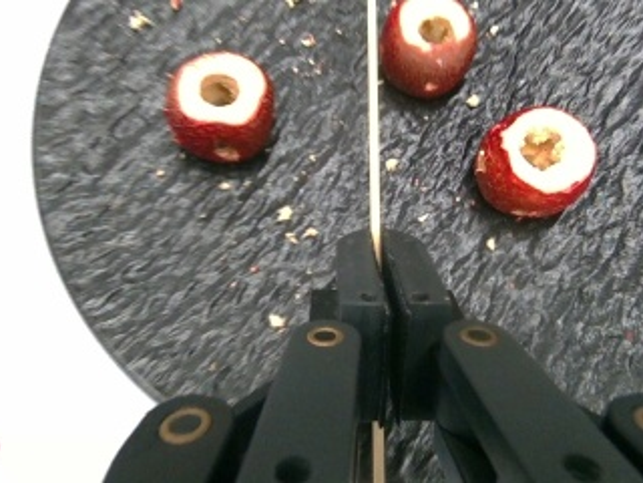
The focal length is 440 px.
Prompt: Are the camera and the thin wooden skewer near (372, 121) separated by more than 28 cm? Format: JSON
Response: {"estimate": false}

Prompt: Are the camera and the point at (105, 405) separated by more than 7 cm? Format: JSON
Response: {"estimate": true}

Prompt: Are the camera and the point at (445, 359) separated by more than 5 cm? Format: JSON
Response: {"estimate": true}

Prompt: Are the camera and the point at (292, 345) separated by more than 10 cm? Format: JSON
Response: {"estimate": false}

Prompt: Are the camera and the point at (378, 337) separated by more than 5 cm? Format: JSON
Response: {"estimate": true}

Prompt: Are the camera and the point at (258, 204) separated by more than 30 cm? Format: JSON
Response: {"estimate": false}

